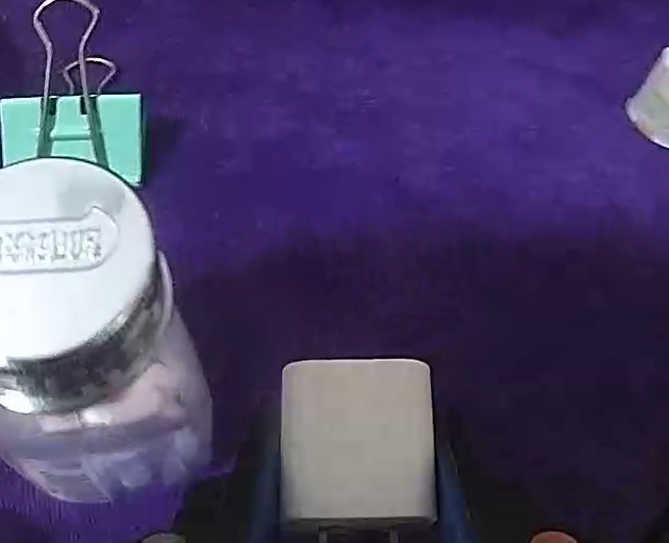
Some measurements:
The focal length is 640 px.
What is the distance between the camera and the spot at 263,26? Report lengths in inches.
8.2 inches

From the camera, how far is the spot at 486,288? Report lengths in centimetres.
17.7 centimetres

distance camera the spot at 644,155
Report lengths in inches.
8.7 inches

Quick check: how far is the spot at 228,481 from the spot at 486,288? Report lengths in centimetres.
10.7 centimetres

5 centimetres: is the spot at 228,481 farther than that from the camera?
Yes

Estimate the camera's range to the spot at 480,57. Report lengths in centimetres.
23.1 centimetres

